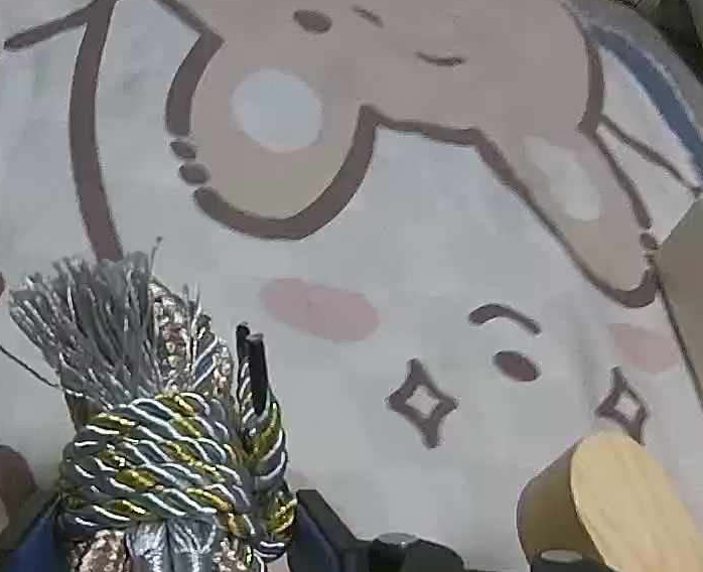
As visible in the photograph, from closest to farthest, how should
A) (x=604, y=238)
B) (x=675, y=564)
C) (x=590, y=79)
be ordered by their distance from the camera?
1. (x=675, y=564)
2. (x=604, y=238)
3. (x=590, y=79)

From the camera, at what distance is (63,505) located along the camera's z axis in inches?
4.83

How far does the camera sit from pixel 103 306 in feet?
0.444

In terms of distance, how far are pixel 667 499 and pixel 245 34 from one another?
1.011 ft

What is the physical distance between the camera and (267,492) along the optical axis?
13.4cm

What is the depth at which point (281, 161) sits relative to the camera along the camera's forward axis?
328 millimetres

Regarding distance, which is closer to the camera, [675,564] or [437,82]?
[675,564]

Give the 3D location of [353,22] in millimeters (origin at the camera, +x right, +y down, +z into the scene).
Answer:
(6, -159, 438)

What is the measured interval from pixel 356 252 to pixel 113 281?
18.0 centimetres

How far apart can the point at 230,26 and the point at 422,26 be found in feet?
0.463

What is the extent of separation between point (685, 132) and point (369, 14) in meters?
0.256

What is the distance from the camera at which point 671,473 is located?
29.9 centimetres

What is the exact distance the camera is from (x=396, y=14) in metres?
0.465

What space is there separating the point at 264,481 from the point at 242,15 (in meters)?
0.325

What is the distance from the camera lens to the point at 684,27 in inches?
29.53

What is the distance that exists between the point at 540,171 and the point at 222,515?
32.3 centimetres

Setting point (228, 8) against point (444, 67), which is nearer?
point (228, 8)

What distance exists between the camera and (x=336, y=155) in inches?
13.64

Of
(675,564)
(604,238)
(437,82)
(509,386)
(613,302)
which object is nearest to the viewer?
(675,564)

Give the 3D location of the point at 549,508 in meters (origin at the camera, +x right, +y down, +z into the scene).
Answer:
(0.051, 0.053, 0.177)

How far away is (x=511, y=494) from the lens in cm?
26.4

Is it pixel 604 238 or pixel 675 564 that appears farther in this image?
pixel 604 238

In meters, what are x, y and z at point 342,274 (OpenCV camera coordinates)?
(-0.003, -0.005, 0.300)
